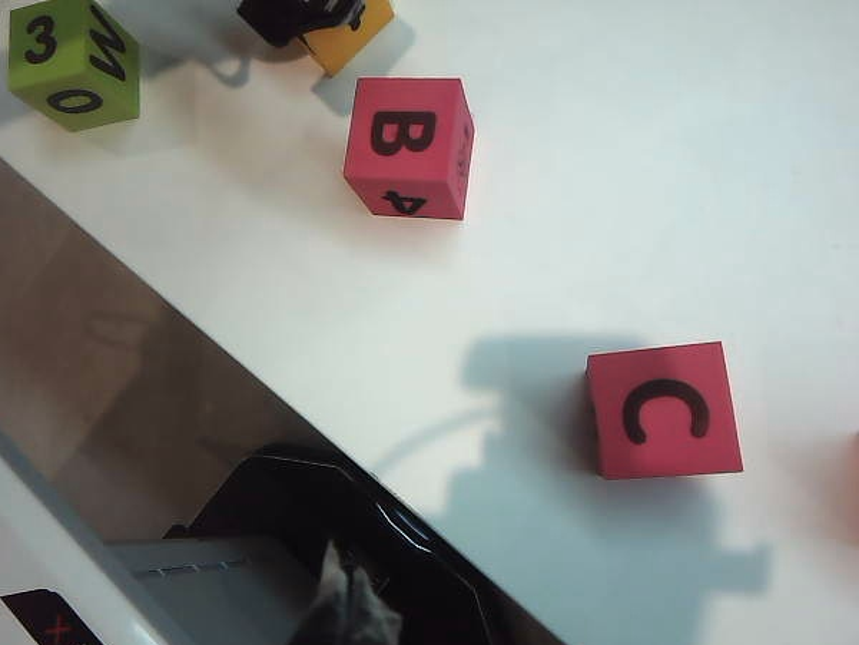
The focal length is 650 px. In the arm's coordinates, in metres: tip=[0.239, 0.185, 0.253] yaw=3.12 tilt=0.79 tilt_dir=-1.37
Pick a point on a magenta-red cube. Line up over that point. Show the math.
Magenta-red cube: pixel (411, 125)
Spot straight below the gripper: (499, 522)
Gap right in the image ≈ -0.034 m
Gap up in the image ≈ 0.180 m
Image right, in the arm's axes = (cos(yaw), sin(yaw)) = (cos(3.12), sin(3.12)) = (-1.000, 0.022)
Image up, in the arm's axes = (-sin(yaw), cos(yaw)) = (-0.022, -1.000)
Move = gap right × image right + gap up × image up = -0.034 × (-1.000, 0.022) + 0.180 × (-0.022, -1.000) = (0.030, -0.181) m
New position = tip + move = (0.239, 0.185) + (0.030, -0.181) = (0.269, 0.004) m
Length of the move = √(0.030² + (-0.181)²) = 0.183 m
Lined up to begin with (within 0.02 m)? 0.183 ≥ 0.02, so no
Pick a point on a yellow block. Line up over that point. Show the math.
Yellow block: pixel (332, 46)
Spot straight below the gripper: (499, 522)
Gap right in the image ≈ -0.086 m
Gap up in the image ≈ 0.249 m
Image right, in the arm's axes = (cos(yaw), sin(yaw)) = (cos(3.12), sin(3.12)) = (-1.000, 0.022)
Image up, in the arm's axes = (-sin(yaw), cos(yaw)) = (-0.022, -1.000)
Move = gap right × image right + gap up × image up = -0.086 × (-1.000, 0.022) + 0.249 × (-0.022, -1.000) = (0.081, -0.251) m
New position = tip + move = (0.239, 0.185) + (0.081, -0.251) = (0.320, -0.066) m
Length of the move = √(0.081² + (-0.251)²) = 0.264 m
Lined up to begin with (within 0.02 m)? 0.264 ≥ 0.02, so no
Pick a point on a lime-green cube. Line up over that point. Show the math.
Lime-green cube: pixel (75, 60)
Spot straight below the gripper: (499, 522)
Gap right in the image ≈ -0.223 m
Gap up in the image ≈ 0.238 m
Image right, in the arm's axes = (cos(yaw), sin(yaw)) = (cos(3.12), sin(3.12)) = (-1.000, 0.022)
Image up, in the arm's axes = (-sin(yaw), cos(yaw)) = (-0.022, -1.000)
Move = gap right × image right + gap up × image up = -0.223 × (-1.000, 0.022) + 0.238 × (-0.022, -1.000) = (0.218, -0.243) m
New position = tip + move = (0.239, 0.185) + (0.218, -0.243) = (0.457, -0.058) m
Length of the move = √(0.218² + (-0.243)²) = 0.326 m
Lined up to begin with (within 0.02 m)? 0.326 ≥ 0.02, so no
